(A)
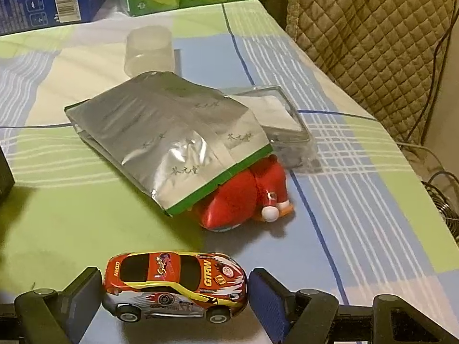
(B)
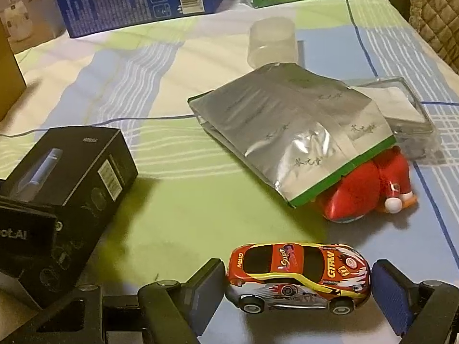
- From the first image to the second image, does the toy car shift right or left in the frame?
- right
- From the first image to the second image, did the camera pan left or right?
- left
